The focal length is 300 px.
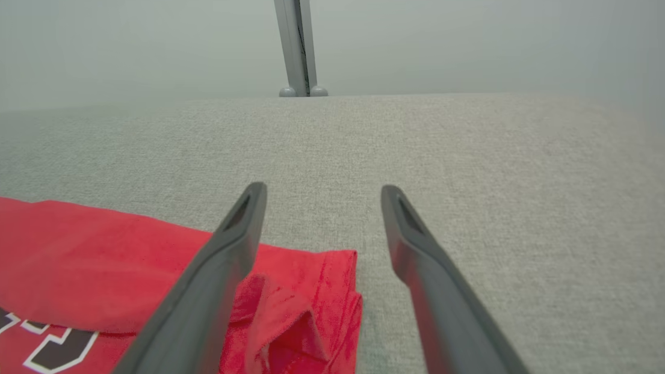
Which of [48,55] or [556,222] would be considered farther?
[48,55]

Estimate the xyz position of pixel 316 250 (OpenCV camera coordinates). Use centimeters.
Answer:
(-1.0, 3.9, 18.3)

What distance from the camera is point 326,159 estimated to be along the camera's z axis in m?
0.248

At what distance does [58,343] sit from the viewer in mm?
148

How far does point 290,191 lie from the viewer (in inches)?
8.66

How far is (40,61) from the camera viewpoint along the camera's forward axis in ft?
2.151

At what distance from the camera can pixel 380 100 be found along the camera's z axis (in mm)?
342

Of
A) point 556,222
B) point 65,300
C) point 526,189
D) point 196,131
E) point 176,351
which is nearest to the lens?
point 176,351

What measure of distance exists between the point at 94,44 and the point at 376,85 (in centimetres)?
63.1

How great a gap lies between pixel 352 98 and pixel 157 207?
240mm

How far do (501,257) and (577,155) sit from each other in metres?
0.139

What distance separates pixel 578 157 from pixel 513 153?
0.166 feet

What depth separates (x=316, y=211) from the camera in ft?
0.672

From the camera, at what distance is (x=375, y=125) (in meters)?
0.289

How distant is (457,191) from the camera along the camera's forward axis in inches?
8.46

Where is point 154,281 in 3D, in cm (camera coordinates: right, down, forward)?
(-10.1, 5.3, 16.4)

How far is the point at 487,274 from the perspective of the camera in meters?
0.168

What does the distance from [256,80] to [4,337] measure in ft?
1.911

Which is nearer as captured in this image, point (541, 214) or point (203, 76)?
point (541, 214)

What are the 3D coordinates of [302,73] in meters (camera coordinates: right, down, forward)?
(-0.066, -0.245, 0.620)

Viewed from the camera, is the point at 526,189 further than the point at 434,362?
Yes

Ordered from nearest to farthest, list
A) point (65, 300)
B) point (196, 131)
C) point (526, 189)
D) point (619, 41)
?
point (65, 300)
point (526, 189)
point (196, 131)
point (619, 41)

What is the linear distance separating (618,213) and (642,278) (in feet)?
0.163
